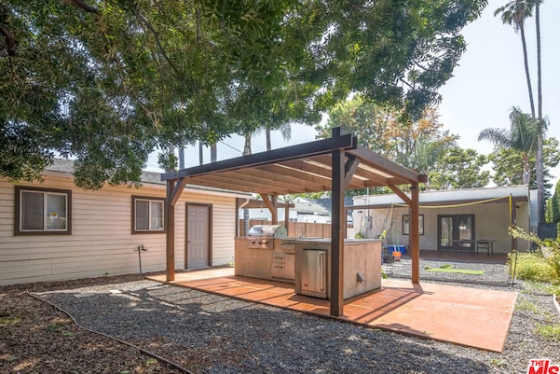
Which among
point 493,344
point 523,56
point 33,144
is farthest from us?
point 523,56

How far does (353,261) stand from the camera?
20.4 ft

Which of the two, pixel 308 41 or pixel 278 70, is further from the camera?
pixel 308 41

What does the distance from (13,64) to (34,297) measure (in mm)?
4206

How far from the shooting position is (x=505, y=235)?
15.3m

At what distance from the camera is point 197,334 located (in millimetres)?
4160

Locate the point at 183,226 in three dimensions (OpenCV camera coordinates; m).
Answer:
(-3.03, 1.23, 10.03)

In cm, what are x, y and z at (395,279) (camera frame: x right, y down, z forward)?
(311, 249, 876)

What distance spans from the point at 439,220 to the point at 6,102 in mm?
17460

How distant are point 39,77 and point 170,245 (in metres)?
4.43

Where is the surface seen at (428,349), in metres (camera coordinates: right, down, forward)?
(1.71, 1.88, 3.76)

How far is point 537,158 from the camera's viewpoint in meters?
19.4

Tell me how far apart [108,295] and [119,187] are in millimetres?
3244

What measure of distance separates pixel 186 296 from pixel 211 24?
499 centimetres

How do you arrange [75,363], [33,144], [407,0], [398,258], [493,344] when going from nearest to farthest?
[75,363], [493,344], [407,0], [33,144], [398,258]

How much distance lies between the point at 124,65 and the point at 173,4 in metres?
1.60

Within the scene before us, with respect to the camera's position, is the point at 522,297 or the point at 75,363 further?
the point at 522,297

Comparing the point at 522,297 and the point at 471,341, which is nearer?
the point at 471,341

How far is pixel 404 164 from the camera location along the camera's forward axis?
1002 inches

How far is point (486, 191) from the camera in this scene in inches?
550

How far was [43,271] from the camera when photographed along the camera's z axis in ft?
24.2

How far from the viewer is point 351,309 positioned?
5.49 meters

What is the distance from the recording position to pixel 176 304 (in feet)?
18.8
